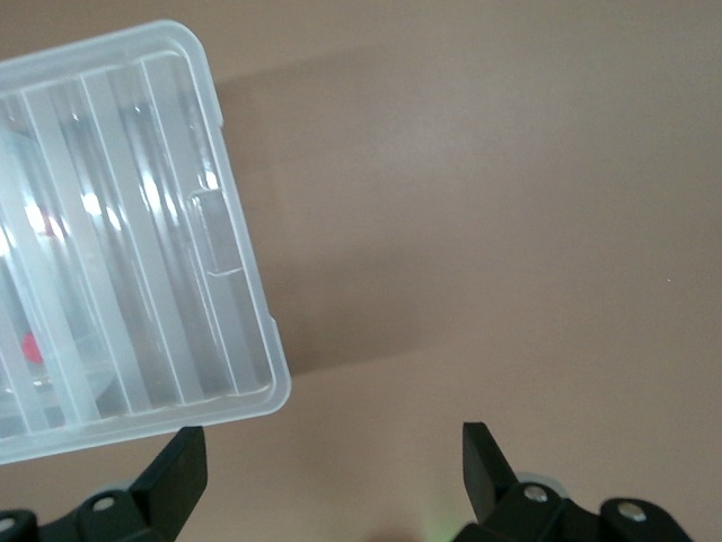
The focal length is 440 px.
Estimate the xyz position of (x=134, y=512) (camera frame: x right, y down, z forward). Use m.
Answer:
(-0.054, 0.056, 0.102)

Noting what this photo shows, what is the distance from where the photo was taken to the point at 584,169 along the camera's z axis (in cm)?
58.2

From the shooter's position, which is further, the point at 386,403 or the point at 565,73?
the point at 386,403

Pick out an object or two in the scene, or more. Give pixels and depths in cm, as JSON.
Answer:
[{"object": "worktop", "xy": [507, 202], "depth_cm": 59.3}]

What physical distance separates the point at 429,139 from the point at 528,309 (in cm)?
27.5

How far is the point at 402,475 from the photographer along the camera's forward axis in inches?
26.32

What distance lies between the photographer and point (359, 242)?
0.610 metres

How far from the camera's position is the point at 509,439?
65.2cm

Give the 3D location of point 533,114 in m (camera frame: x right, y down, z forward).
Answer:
(0.223, -0.208, 0.572)

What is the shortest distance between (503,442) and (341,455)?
247 millimetres

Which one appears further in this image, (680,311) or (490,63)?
(680,311)

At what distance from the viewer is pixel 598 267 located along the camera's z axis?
1.980 feet

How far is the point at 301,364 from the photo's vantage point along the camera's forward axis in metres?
0.644

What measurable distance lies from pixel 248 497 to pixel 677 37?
884mm

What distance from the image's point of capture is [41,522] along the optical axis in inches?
27.61

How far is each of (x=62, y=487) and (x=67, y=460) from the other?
0.049 meters

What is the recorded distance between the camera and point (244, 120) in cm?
58.7

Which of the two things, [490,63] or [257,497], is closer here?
[490,63]
